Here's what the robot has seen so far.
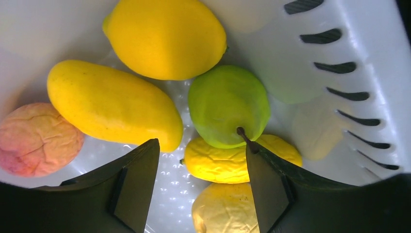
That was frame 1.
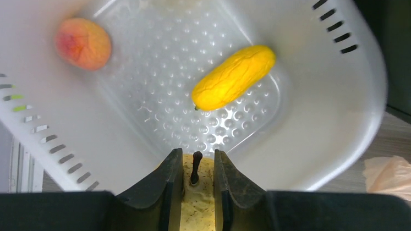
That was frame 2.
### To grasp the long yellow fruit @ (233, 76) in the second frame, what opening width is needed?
0.048 metres.

